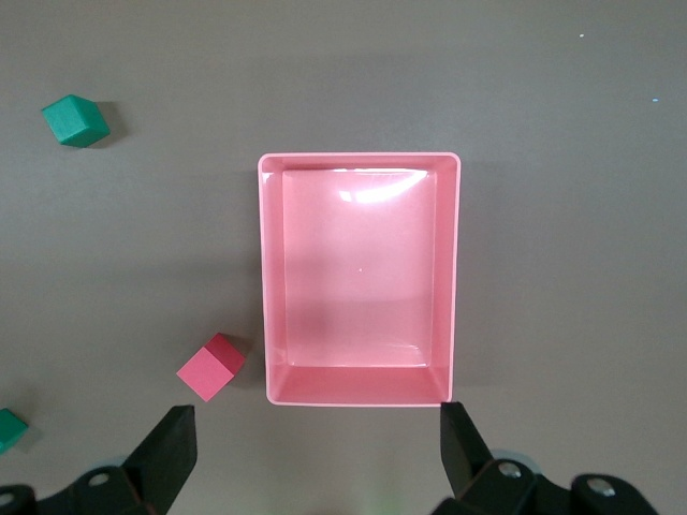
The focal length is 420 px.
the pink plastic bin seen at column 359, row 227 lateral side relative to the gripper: right
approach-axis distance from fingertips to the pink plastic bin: 44.3 cm
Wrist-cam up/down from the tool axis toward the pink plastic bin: up
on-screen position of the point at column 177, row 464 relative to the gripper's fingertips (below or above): below
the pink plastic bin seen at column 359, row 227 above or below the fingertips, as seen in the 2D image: above
